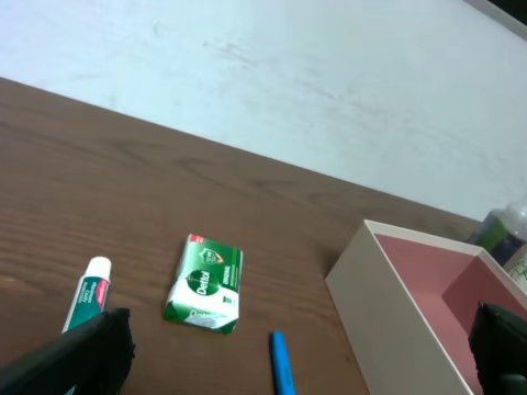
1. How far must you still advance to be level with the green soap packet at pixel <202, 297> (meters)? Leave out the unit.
0.149
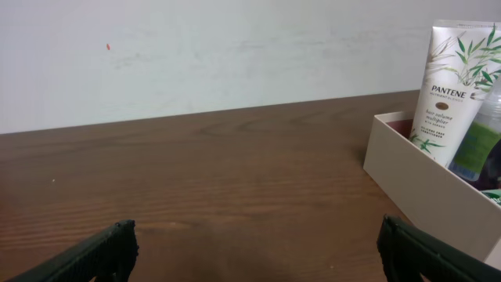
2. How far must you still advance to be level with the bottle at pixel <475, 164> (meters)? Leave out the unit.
0.207
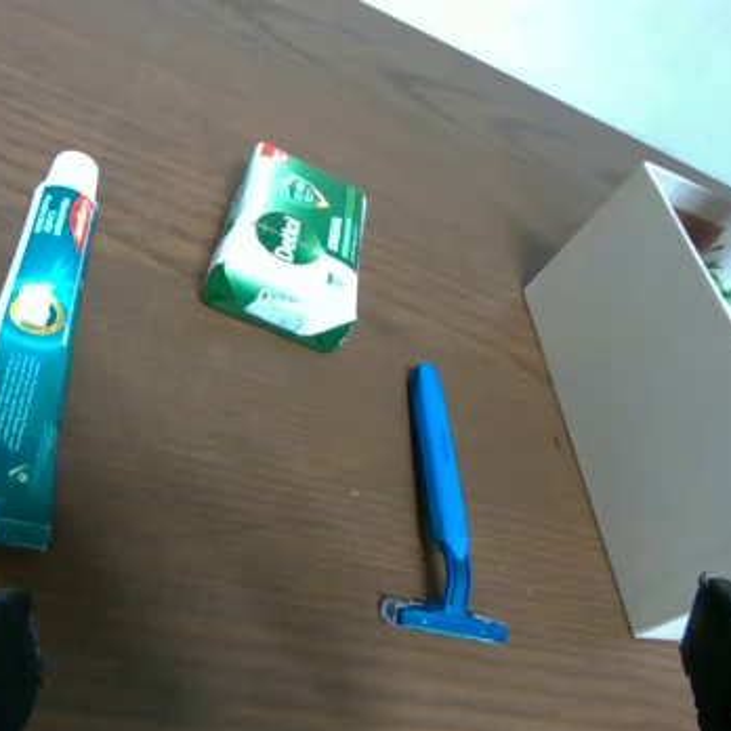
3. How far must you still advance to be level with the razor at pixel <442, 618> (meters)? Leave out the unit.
0.091
